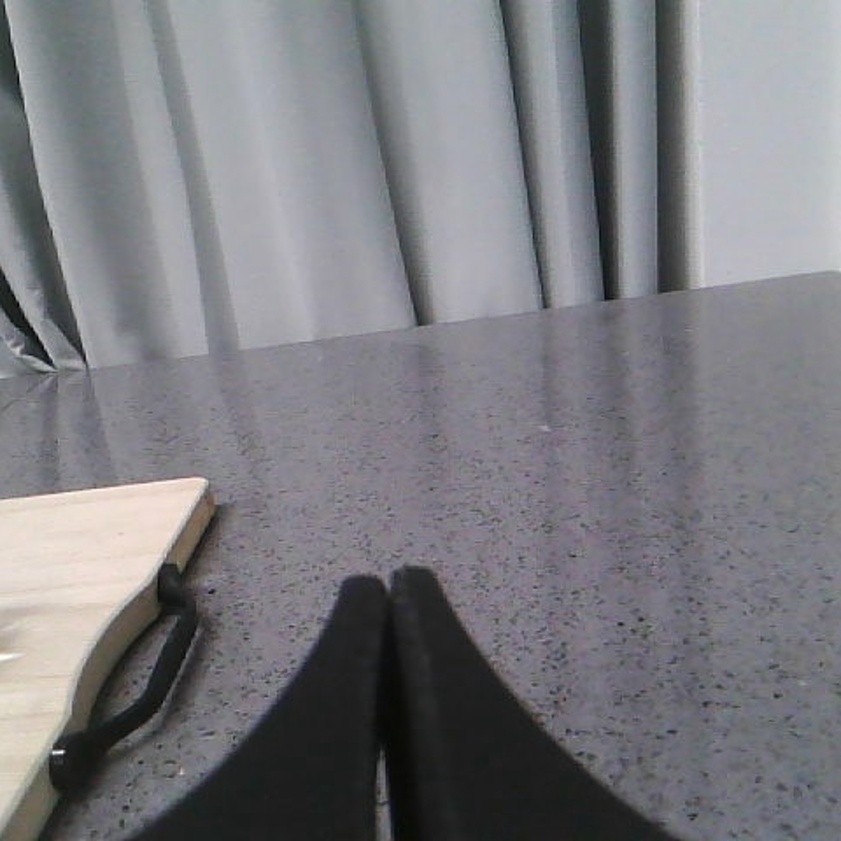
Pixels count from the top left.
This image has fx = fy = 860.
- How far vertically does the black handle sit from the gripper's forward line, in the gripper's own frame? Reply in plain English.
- That's 0.112 metres down, gripper frame.
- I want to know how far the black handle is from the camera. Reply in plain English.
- Estimated at 0.250 metres.
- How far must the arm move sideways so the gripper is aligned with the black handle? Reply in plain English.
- Approximately 0.092 metres left.
